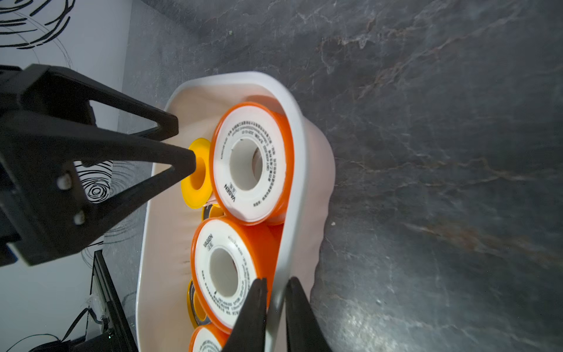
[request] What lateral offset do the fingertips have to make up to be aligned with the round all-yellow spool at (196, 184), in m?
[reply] 0.070 m left.
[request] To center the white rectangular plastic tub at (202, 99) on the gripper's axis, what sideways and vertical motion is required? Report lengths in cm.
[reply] 6.2 cm left; 6.7 cm up.
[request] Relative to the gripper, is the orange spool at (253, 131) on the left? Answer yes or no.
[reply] Yes.
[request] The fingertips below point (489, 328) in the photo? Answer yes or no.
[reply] No.
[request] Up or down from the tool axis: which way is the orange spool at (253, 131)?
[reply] Up.
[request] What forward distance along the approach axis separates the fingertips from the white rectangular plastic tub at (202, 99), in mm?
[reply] About 109 mm.
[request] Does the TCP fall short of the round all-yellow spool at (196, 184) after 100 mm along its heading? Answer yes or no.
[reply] No.
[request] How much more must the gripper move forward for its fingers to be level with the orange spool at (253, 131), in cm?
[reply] About 5.6 cm.
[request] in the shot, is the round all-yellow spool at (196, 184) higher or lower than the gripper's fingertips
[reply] Higher.
